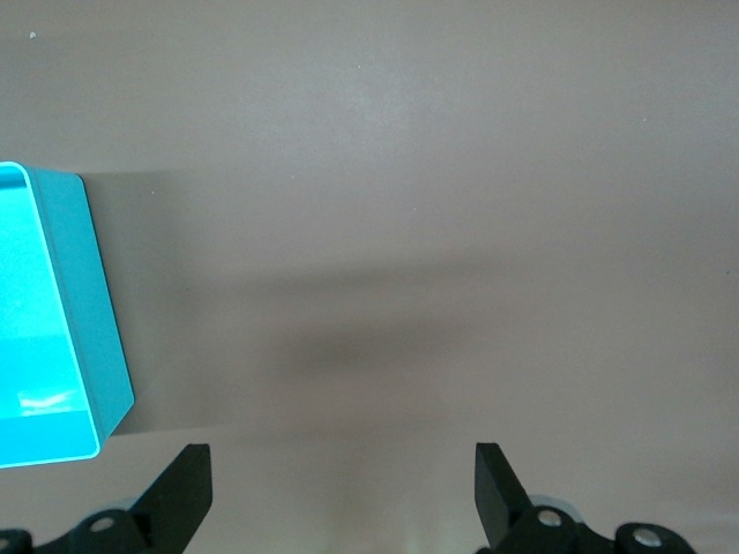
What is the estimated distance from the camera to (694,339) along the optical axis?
592mm

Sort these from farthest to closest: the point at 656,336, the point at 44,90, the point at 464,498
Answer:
the point at 464,498
the point at 656,336
the point at 44,90

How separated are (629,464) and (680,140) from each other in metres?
0.444

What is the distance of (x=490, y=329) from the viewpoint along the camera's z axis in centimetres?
58.1

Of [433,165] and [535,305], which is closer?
[433,165]

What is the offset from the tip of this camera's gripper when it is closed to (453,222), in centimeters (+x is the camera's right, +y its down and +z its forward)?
(10.8, -13.5, 38.3)

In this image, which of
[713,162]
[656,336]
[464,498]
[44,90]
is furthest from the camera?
[464,498]

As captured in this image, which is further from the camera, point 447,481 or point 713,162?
point 447,481

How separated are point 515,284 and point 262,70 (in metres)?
0.394

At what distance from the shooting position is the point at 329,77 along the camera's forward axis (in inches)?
19.88

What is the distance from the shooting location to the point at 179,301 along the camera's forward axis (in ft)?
1.839

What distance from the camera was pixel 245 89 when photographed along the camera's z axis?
50.5 cm

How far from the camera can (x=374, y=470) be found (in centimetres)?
62.5

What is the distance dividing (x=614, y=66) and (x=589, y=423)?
45.7 cm

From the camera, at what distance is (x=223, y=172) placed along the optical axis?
52.6 cm

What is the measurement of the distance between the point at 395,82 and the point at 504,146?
0.481ft

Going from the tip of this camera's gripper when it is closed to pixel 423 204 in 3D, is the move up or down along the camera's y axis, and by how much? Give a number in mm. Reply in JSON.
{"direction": "up", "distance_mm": 155}

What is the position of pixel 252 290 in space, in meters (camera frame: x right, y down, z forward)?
(-0.151, 0.010, 0.560)

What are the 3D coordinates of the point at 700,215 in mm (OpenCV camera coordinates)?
(408, -83, 553)

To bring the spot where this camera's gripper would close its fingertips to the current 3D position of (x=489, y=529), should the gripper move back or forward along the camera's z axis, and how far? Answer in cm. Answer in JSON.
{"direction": "back", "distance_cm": 3.5}

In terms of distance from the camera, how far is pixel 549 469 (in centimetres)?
63.3

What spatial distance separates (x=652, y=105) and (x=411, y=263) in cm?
33.9

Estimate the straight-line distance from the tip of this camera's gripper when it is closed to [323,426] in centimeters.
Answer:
46.6

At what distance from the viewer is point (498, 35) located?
49.9cm

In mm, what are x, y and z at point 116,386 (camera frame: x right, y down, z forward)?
(-311, 126, 538)

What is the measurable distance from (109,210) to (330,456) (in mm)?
425
